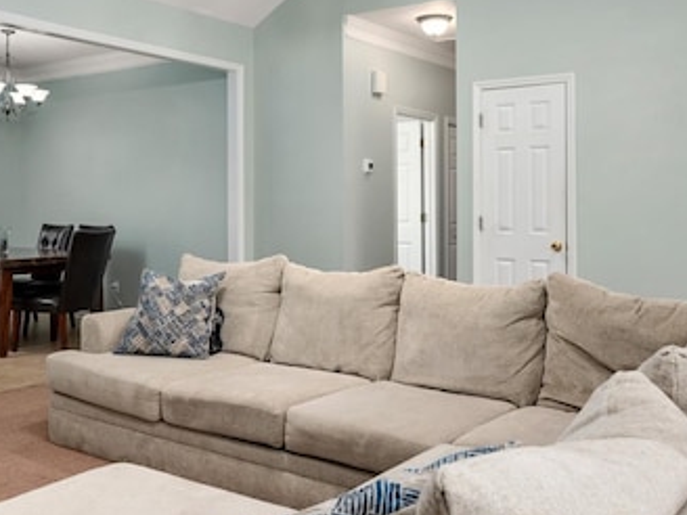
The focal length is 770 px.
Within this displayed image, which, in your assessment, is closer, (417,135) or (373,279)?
(373,279)

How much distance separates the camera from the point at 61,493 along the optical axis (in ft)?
6.21

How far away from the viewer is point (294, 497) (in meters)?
2.70

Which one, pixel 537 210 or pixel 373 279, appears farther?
pixel 537 210

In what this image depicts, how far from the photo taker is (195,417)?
297 centimetres

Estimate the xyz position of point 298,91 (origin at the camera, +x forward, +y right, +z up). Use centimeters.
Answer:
(604, -35, 130)

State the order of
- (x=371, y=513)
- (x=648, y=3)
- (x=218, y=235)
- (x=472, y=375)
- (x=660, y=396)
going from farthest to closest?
(x=218, y=235)
(x=648, y=3)
(x=472, y=375)
(x=660, y=396)
(x=371, y=513)

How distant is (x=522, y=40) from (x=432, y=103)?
95.9 inches

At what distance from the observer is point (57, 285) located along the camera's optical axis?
632cm

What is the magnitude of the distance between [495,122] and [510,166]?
0.31m

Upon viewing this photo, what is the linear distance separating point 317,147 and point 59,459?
3270 mm

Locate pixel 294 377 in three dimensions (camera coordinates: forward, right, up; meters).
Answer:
(3.13, -0.20, -0.49)

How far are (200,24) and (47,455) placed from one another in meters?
3.50

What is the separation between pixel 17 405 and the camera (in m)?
4.37

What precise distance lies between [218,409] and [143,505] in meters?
1.11

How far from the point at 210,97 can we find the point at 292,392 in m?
4.60

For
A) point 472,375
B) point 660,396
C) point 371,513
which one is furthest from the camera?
point 472,375

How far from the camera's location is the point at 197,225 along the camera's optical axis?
23.1 ft

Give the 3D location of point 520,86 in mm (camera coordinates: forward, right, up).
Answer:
(5011, 1146, 1107)

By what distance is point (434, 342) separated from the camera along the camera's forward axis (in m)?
3.00

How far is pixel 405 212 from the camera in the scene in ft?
25.2

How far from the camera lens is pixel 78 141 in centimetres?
801

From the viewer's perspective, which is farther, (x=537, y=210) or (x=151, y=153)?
(x=151, y=153)
